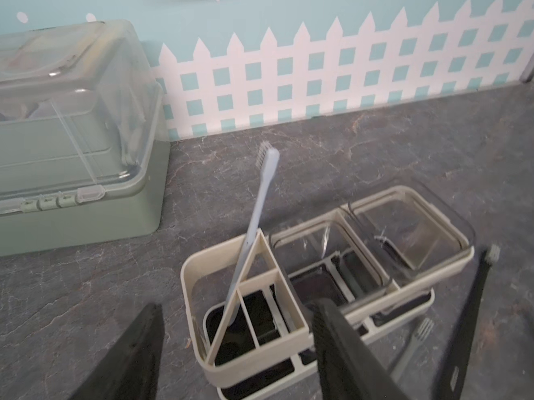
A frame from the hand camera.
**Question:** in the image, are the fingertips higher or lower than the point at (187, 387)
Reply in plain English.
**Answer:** The fingertips are higher in the image.

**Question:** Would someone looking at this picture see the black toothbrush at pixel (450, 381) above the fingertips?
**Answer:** No.

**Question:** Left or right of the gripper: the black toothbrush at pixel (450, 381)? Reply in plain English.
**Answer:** In the photo, the black toothbrush at pixel (450, 381) is found to the right of the gripper.

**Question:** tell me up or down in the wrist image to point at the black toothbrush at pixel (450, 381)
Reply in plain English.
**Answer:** To aim directly at the black toothbrush at pixel (450, 381), the end effector must shift, in its own camera frame, down.

